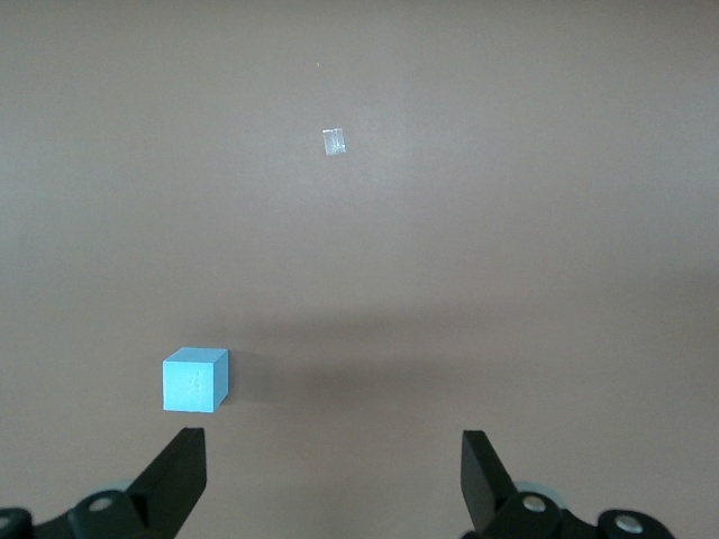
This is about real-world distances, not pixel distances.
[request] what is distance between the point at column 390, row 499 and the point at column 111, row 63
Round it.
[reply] approximately 66 centimeters
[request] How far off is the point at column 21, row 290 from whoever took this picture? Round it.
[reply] approximately 55 centimeters
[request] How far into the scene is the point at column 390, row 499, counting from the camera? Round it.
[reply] approximately 60 centimeters
